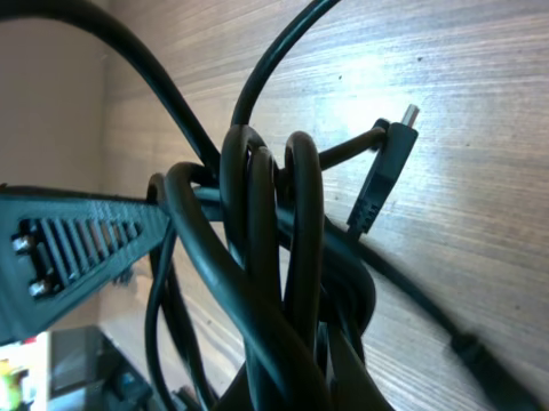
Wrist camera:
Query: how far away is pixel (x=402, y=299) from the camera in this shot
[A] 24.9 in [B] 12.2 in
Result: B
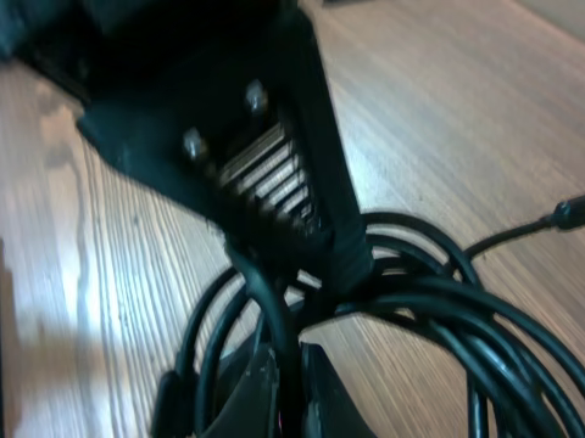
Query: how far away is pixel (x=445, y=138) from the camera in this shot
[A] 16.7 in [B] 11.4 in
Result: A
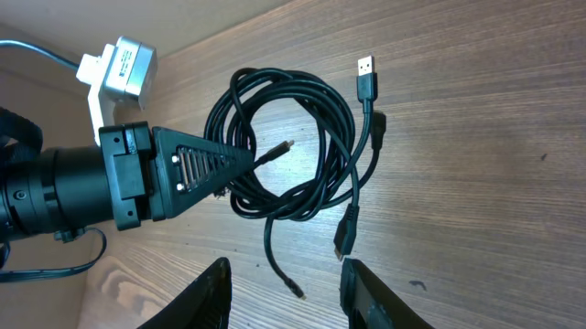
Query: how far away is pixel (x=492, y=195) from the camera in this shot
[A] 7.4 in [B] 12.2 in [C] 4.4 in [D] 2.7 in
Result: B
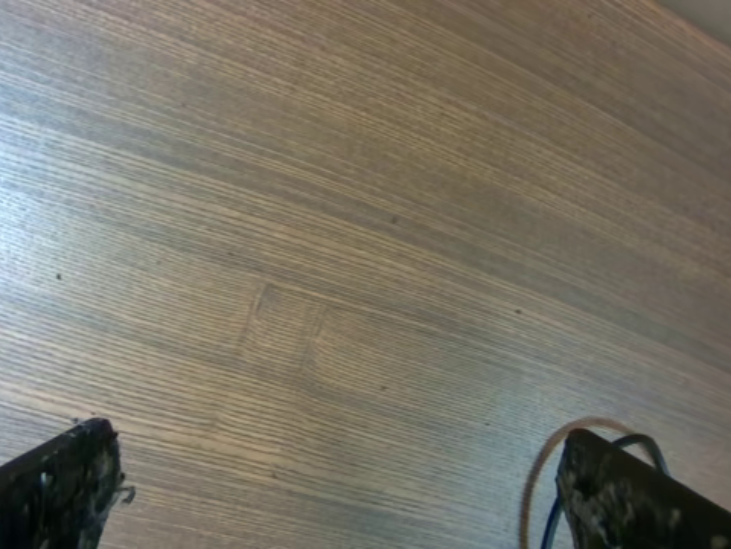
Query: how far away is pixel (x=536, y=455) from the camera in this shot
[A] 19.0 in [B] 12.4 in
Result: B
